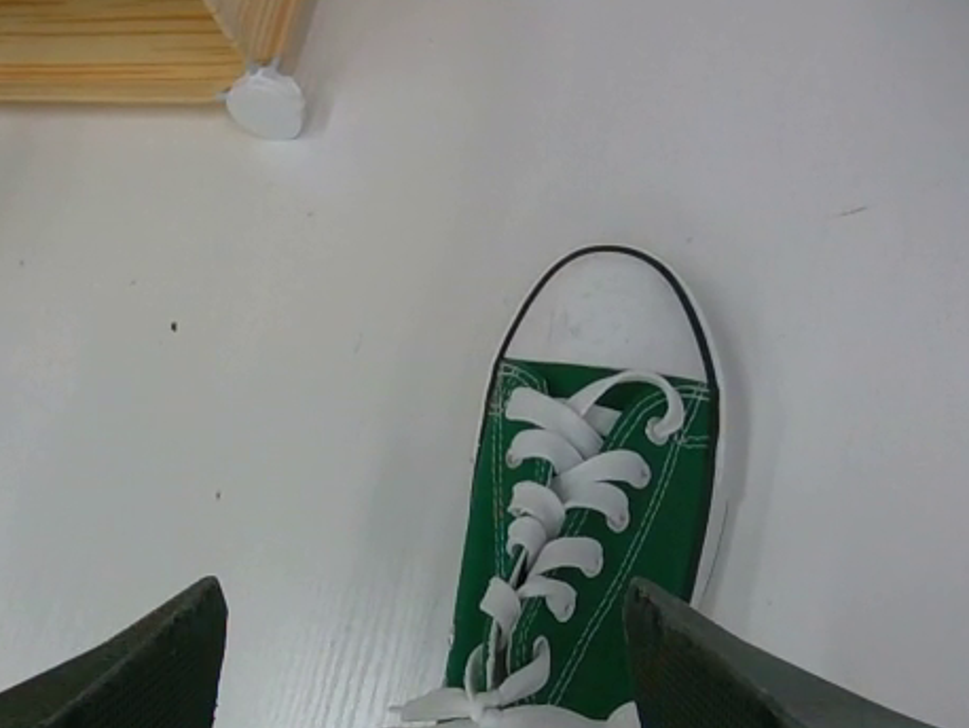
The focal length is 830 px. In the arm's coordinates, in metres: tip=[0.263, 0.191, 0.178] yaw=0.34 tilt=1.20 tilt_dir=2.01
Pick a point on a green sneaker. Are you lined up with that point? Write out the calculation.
Green sneaker: pixel (597, 470)
Going straight down, the gripper lands at: (504, 655)
Gap right in the picture ≈ 0.029 m
Gap up in the picture ≈ 0.059 m
Picture right, in the arm's axes = (cos(yaw), sin(yaw)) = (cos(0.34), sin(0.34)) = (0.943, 0.333)
Picture up, in the arm's axes = (-sin(yaw), cos(yaw)) = (-0.333, 0.943)
Move = gap right * picture right + gap up * picture up = 0.029 * (0.943, 0.333) + 0.059 * (-0.333, 0.943) = (0.008, 0.065) m
Target = tip + move = (0.263, 0.191) + (0.008, 0.065) = (0.271, 0.256) m
Distance to move = sqrt(0.008^2 + 0.065^2) = 0.065 m
Lined up (within 0.02 m)? 0.065 >= 0.02, so no
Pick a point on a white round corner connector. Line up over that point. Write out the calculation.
White round corner connector: pixel (263, 100)
Going straight down, the gripper lands at: (504, 655)
Gap right in the picture ≈ -0.110 m
Gap up in the picture ≈ 0.262 m
Picture right, in the arm's axes = (cos(yaw), sin(yaw)) = (cos(0.34), sin(0.34)) = (0.943, 0.333)
Picture up, in the arm's axes = (-sin(yaw), cos(yaw)) = (-0.333, 0.943)
Move = gap right * picture right + gap up * picture up = -0.110 * (0.943, 0.333) + 0.262 * (-0.333, 0.943) = (-0.191, 0.210) m
Target = tip + move = (0.263, 0.191) + (-0.191, 0.210) = (0.072, 0.401) m
Distance to move = sqrt((-0.191)^2 + 0.210^2) = 0.284 m
Lined up before the move (within 0.02 m)? 0.284 >= 0.02, so no
